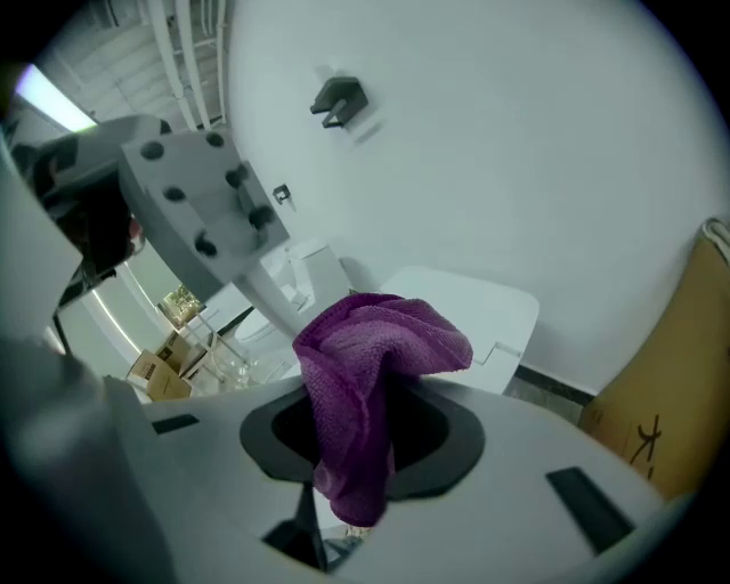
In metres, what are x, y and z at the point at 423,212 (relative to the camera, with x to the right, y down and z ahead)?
(0.175, -0.237, 0.496)

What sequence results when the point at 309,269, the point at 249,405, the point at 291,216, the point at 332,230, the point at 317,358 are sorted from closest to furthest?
the point at 249,405 < the point at 317,358 < the point at 309,269 < the point at 332,230 < the point at 291,216

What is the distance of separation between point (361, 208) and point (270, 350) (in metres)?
0.870

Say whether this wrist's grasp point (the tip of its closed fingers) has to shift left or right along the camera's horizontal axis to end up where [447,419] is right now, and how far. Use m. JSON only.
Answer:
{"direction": "right", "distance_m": 0.038}

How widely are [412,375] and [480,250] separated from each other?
46.8 centimetres

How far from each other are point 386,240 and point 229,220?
0.688 metres

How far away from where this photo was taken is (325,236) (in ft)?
3.976

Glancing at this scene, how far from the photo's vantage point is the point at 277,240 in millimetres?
93

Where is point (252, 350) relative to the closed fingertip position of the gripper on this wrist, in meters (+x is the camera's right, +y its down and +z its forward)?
(-0.622, 0.286, 0.712)

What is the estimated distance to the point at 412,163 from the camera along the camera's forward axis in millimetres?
412

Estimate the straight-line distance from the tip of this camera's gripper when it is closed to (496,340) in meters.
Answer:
0.278

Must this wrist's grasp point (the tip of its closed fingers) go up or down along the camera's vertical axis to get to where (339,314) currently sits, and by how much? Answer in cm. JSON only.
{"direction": "up", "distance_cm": 3.8}

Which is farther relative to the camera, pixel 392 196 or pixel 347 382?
pixel 392 196

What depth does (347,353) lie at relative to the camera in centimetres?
8.5

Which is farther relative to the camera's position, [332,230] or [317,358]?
[332,230]

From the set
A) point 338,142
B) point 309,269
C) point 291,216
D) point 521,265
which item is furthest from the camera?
point 291,216

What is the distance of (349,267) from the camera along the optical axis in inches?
48.13

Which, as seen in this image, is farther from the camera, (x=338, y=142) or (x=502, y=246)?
(x=338, y=142)

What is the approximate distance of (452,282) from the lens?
1.364 feet

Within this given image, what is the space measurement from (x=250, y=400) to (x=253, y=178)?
0.117m

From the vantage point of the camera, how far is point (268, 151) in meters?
1.050

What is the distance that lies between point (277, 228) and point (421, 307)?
9.9 cm

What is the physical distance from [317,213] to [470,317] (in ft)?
3.603

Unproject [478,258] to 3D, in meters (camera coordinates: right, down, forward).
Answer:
(0.318, -0.088, 0.442)

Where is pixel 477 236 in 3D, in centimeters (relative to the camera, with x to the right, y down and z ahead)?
(29.4, -14.0, 40.8)

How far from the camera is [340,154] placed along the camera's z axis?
23.01 inches

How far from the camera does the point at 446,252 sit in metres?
0.522
